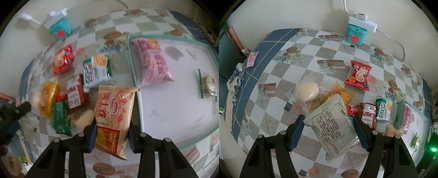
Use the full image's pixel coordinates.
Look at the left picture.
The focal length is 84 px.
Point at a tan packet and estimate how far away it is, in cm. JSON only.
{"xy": [116, 116], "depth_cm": 9.2}
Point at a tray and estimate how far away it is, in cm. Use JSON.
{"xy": [164, 105], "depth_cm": 12.9}
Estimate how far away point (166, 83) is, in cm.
13.4
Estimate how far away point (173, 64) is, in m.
0.135
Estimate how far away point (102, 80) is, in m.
0.146
